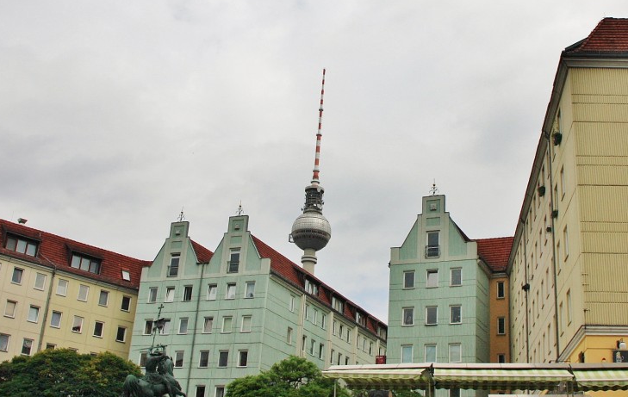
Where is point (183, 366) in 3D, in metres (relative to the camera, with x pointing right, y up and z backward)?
(-10.72, -13.78, -69.39)

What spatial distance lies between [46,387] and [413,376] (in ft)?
118

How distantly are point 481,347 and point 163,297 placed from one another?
92.0ft

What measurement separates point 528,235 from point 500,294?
49.4ft

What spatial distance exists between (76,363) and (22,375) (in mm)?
3416

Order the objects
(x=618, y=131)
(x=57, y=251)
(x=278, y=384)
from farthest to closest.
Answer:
(x=57, y=251) → (x=278, y=384) → (x=618, y=131)

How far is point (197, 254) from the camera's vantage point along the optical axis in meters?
74.9

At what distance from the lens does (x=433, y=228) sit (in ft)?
219

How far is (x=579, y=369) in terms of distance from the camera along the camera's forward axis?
1031 inches

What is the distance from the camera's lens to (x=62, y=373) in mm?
56651

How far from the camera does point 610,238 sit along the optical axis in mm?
32892

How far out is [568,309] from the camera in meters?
36.0

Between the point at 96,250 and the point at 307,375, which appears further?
the point at 96,250

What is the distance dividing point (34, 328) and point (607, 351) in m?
53.8

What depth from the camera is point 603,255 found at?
32606 millimetres

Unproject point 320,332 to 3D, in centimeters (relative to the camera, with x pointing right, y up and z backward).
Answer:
(58, -1255, -7836)

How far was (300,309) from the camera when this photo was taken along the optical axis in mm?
75093

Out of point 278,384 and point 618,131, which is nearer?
point 618,131

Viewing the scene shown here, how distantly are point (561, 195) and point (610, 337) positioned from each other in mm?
8995

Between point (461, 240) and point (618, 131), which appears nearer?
point (618, 131)

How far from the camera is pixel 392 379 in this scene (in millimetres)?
27277

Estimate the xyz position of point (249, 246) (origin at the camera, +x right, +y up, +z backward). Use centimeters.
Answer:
(-553, -414, -7214)

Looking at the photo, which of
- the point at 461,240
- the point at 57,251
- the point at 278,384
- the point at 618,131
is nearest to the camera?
the point at 618,131
